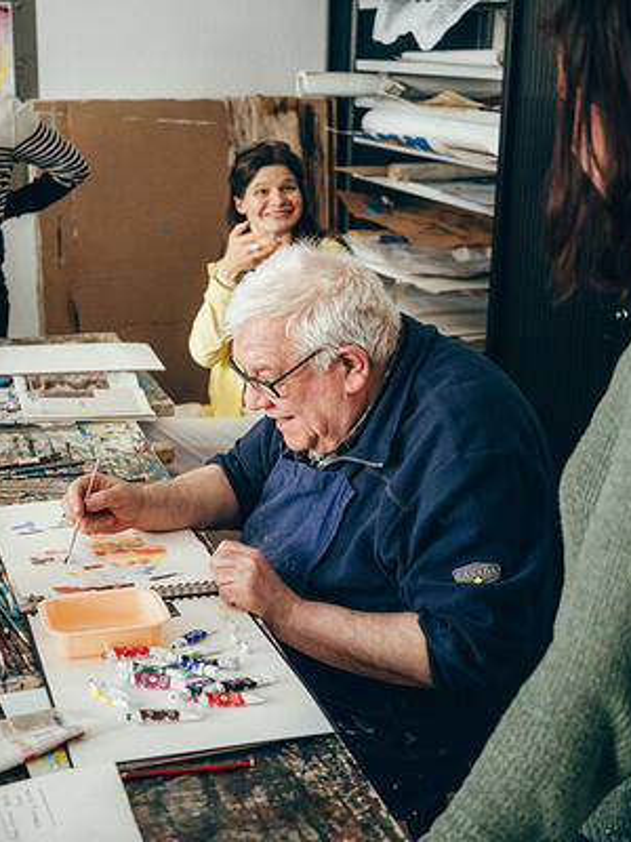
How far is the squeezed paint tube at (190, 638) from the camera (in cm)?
155.5
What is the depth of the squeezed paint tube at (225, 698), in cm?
139.3
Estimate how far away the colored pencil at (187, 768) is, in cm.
126.6
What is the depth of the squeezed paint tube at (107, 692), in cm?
139.8
